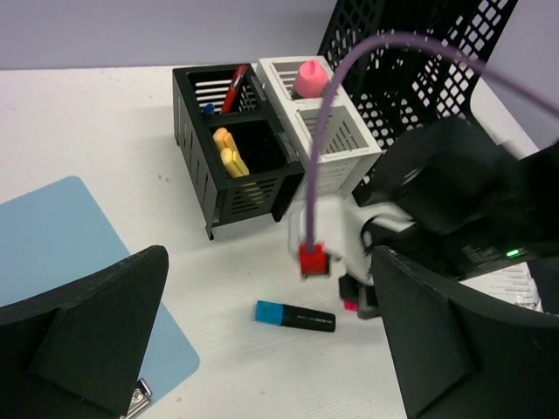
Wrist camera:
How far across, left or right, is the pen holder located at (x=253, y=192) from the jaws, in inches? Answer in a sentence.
Lining my fingers up with the pen holder located at (x=253, y=192) takes a sideways move of 1.1 inches to the left.
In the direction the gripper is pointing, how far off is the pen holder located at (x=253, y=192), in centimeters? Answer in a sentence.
The pen holder located at (x=253, y=192) lies ahead of the gripper tips, along the gripper axis, by 19.7 centimeters.
